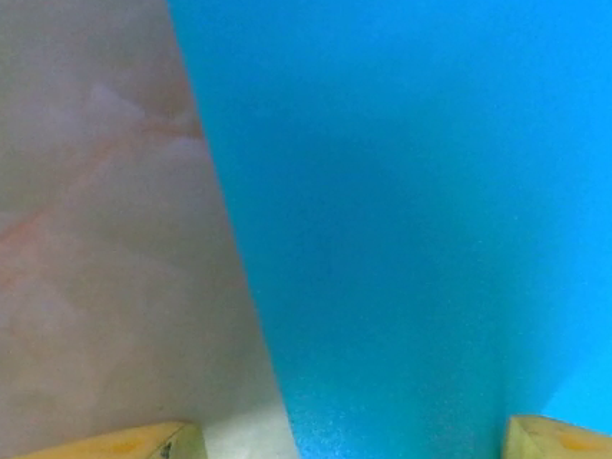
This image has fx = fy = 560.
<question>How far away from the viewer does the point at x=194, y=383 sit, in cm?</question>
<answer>8.9</answer>
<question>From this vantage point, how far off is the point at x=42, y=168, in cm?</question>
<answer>7.4</answer>
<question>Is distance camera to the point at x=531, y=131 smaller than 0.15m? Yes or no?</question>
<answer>Yes</answer>
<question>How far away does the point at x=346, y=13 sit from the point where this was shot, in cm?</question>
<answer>7.6</answer>
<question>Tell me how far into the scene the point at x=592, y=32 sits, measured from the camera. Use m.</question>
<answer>0.085</answer>
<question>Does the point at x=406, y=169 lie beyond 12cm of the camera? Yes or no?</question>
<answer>No</answer>
